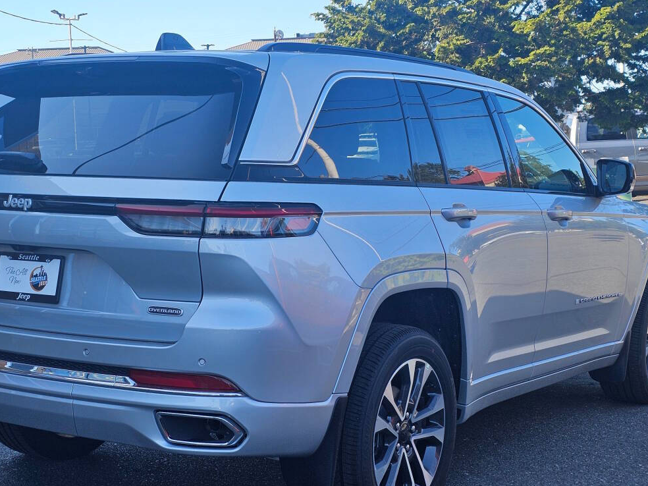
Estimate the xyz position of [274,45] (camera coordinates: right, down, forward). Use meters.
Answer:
(-0.19, -0.76, 3.54)

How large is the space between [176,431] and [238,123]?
106cm

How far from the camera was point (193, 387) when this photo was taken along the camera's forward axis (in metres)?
2.99

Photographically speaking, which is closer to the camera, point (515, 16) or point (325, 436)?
point (325, 436)

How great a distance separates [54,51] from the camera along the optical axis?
7109 cm

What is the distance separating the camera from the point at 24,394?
319 cm

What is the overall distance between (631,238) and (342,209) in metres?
2.71

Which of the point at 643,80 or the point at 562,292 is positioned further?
the point at 643,80

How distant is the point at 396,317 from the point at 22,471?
1952 millimetres

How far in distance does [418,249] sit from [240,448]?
1.09 metres

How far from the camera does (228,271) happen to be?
296 centimetres

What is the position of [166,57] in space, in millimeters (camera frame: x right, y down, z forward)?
(-577, -681, 3381)

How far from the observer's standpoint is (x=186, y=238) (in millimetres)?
2979

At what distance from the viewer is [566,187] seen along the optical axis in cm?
499

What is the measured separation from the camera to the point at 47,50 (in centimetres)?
7872

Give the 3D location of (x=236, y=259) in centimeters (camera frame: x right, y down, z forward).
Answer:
(-28, 5, 295)

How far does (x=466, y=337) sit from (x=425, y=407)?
1.28 feet

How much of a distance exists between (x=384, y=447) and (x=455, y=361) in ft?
2.32

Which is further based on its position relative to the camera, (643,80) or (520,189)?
(643,80)

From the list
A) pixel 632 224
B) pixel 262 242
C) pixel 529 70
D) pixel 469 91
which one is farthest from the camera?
pixel 529 70

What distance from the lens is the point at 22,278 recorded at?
3266 mm

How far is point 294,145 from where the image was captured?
3.21 m

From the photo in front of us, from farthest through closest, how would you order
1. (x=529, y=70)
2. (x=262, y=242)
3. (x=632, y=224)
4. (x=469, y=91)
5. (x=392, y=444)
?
(x=529, y=70), (x=632, y=224), (x=469, y=91), (x=392, y=444), (x=262, y=242)
